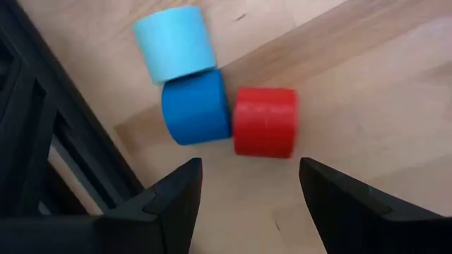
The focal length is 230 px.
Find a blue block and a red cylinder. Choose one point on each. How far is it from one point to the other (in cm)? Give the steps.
Blue block: at (196, 115), depth ≈ 11.0 cm
Red cylinder: at (265, 112), depth ≈ 10.5 cm
Offset in the image plane ≈ 3.2 cm
Depth offset = 11.0 - 10.5 = 0.5 cm
Distance = sqrt(offset in the image plane^2 + depth offset^2) = sqrt(3.2^2 + 0.5^2) = 3.2 cm
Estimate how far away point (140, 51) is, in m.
0.124
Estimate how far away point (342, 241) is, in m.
0.071
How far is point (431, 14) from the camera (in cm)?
9.9
